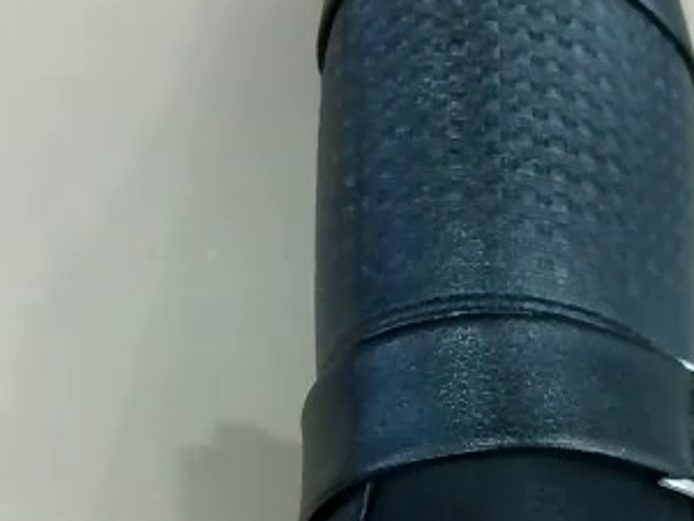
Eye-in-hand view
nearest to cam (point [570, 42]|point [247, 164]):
point [570, 42]
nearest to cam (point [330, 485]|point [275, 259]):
point [330, 485]
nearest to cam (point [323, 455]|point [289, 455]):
point [323, 455]
